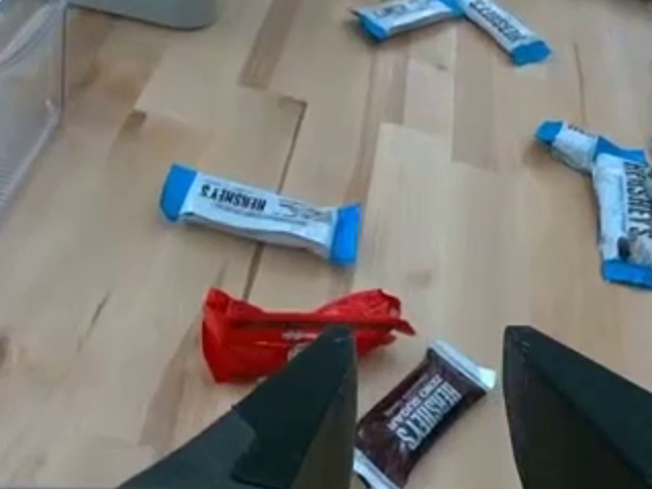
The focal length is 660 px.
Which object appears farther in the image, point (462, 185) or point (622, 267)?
point (462, 185)

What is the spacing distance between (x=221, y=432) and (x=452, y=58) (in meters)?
0.416

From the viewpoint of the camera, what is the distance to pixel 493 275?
1.058ft

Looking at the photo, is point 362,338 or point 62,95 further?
point 62,95

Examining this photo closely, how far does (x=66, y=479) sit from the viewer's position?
228mm

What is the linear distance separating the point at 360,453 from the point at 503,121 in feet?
0.807

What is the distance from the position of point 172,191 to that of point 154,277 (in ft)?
0.145

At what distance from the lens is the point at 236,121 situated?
36.2 cm

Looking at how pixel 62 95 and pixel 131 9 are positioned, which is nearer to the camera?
pixel 62 95

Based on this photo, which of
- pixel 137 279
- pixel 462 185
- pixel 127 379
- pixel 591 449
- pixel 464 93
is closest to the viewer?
pixel 591 449

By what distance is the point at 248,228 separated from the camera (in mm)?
301

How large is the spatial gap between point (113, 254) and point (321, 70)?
0.608 ft

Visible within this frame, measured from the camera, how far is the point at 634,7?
0.559m

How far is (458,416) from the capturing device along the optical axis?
0.262 meters

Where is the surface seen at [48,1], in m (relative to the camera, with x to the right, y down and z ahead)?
(-0.105, -0.093, 0.257)

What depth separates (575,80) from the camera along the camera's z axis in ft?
1.497

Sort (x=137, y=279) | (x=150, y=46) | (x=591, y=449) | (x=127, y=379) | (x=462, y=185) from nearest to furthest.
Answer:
1. (x=591, y=449)
2. (x=127, y=379)
3. (x=137, y=279)
4. (x=462, y=185)
5. (x=150, y=46)

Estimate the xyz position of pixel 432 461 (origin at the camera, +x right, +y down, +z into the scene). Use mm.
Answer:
(41, 83, 253)

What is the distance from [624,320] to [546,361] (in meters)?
0.259

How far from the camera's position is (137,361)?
260 millimetres

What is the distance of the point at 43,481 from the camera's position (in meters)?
0.226

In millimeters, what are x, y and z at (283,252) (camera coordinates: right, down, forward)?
(-19, 4, 308)

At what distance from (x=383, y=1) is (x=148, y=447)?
0.361 metres
